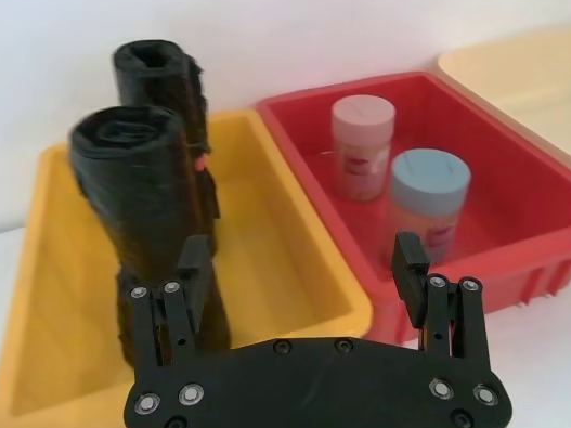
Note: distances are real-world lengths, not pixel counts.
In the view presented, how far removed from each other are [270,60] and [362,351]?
1.054 ft

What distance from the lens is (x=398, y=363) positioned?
0.113 metres

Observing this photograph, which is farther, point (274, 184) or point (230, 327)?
point (274, 184)

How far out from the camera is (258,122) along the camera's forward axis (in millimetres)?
371

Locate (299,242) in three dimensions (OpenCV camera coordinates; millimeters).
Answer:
(10, 20, 298)

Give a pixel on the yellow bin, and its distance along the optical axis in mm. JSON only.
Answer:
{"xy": [47, 307], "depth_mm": 258}

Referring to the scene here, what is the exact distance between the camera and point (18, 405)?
196mm

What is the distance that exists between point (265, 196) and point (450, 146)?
0.185 m

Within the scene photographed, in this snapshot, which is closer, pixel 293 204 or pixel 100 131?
pixel 100 131

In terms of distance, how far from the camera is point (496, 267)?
0.243 meters

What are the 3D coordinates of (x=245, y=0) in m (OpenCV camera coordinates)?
(-0.033, -0.173, 0.344)

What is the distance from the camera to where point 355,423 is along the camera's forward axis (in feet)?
0.326

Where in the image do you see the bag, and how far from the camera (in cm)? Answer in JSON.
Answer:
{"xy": [140, 184], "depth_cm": 17.5}

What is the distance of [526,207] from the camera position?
1.082 feet

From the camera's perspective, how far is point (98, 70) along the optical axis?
329 mm

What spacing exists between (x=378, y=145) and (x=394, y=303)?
0.513 feet

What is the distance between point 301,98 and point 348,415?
34.1 cm

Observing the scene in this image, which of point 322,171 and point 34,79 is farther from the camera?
point 322,171

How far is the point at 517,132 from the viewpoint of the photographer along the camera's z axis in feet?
1.117
